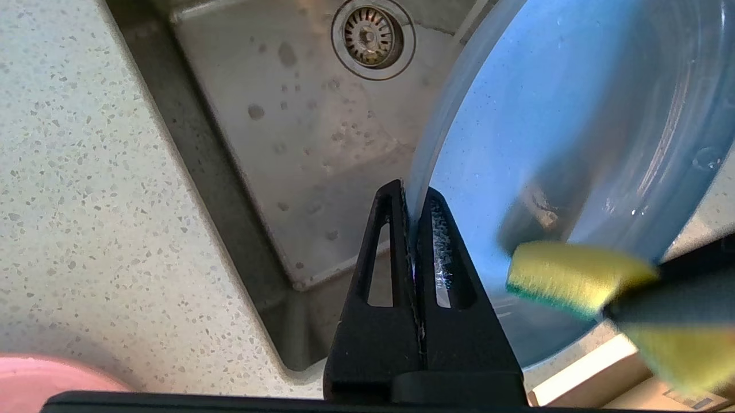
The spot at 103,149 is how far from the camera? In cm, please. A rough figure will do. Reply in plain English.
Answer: It's roughly 24 centimeters from the lens.
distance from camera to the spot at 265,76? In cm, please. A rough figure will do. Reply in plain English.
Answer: I'd estimate 48 centimeters.
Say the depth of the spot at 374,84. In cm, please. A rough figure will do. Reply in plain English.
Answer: Approximately 52 centimeters.
